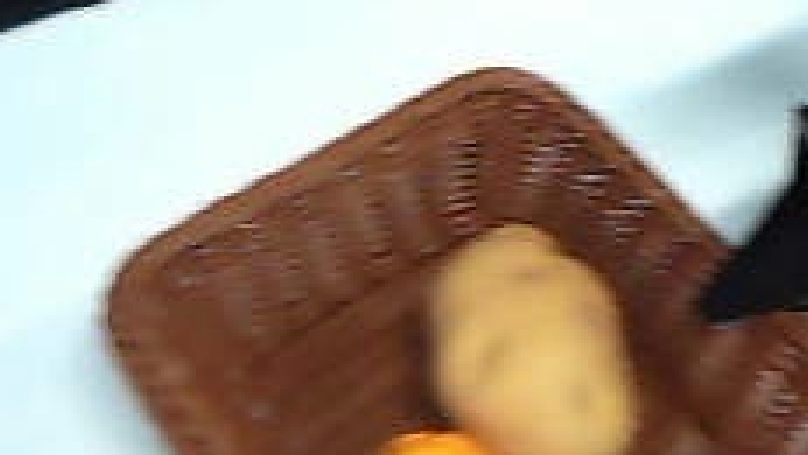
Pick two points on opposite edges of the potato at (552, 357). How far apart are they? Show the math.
True size ~ 6.6 cm
Opposite edges: (431, 357), (627, 357)
Size in the image = 627 - 431 = 196 px
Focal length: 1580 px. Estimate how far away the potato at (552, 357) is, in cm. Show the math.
Depth = focal length * true size / size in the image = 1580 * 6.6 / 196 = 53.2 cm
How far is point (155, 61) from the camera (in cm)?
69.8
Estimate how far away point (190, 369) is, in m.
0.532
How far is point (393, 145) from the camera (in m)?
0.596
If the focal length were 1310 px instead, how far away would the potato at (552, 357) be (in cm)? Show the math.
Depth = focal length * true size / size in the image = 1310 * 6.6 / 196 = 44.1 cm
